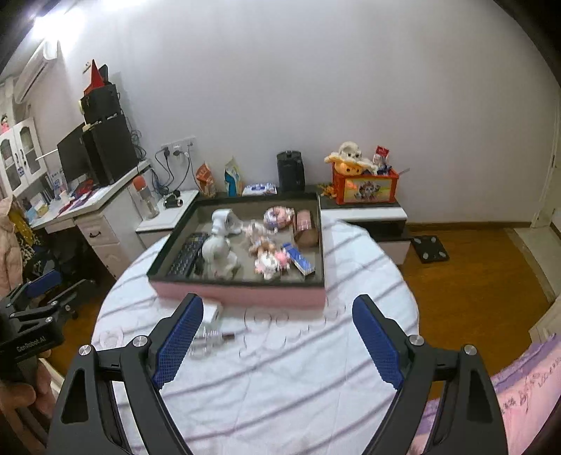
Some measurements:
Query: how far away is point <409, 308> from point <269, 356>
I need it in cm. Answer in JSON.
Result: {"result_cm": 21.1}
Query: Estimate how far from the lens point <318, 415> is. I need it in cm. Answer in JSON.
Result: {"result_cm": 17.7}
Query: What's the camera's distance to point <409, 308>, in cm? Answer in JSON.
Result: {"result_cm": 26.5}
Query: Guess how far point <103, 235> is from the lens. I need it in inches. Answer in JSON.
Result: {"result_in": 34.9}
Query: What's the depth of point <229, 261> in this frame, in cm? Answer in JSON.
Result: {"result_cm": 34.2}
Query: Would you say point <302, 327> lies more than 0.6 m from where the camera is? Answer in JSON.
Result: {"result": false}
